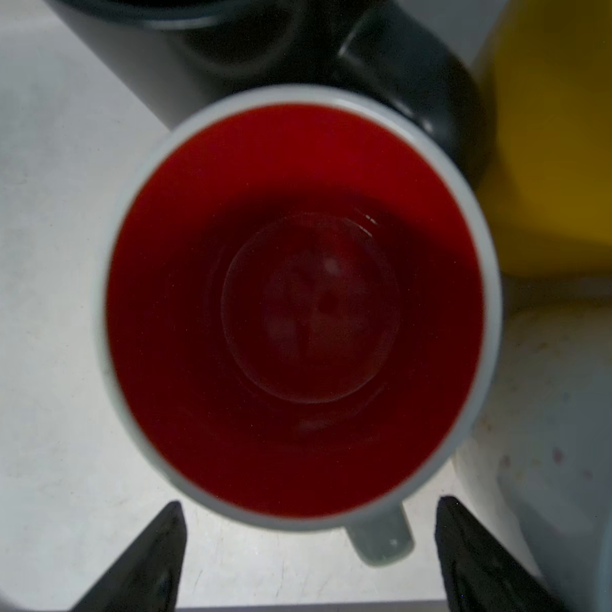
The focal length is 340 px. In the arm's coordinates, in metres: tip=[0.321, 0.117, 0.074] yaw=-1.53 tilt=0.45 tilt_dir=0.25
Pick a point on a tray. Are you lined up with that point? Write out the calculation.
Tray: at (18, 134)
Spot straight below the gripper: (316, 439)
Gap right in the picture ≈ -0.134 m
Gap up in the picture ≈ 0.128 m
Picture right, in the arm's axes = (cos(yaw), sin(yaw)) = (cos(-1.53), sin(-1.53)) = (0.041, -0.999)
Picture up, in the arm's axes = (-sin(yaw), cos(yaw)) = (0.999, 0.041)
Move = gap right × picture right + gap up × picture up = -0.134 × (0.041, -0.999) + 0.128 × (0.999, 0.041) = (0.122, 0.139) m
Target = tip + move = (0.321, 0.117) + (0.122, 0.139) = (0.443, 0.256) m
Length of the move = √(0.122² + 0.139²) = 0.185 m
Lined up (within 0.02 m)? 0.185 ≥ 0.02, so no
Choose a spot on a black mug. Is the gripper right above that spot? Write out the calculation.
Black mug: at (188, 52)
Spot straight below the gripper: (316, 439)
Gap right in the picture ≈ -0.016 m
Gap up in the picture ≈ 0.096 m
Picture right, in the arm's axes = (cos(yaw), sin(yaw)) = (cos(-1.53), sin(-1.53)) = (0.041, -0.999)
Picture up, in the arm's axes = (-sin(yaw), cos(yaw)) = (0.999, 0.041)
Move = gap right × picture right + gap up × picture up = -0.016 × (0.041, -0.999) + 0.096 × (0.999, 0.041) = (0.095, 0.020) m
Target = tip + move = (0.321, 0.117) + (0.095, 0.020) = (0.416, 0.137) m
Length of the move = √(0.095² + 0.020²) = 0.097 m
Lined up (within 0.02 m)? 0.097 ≥ 0.02, so no
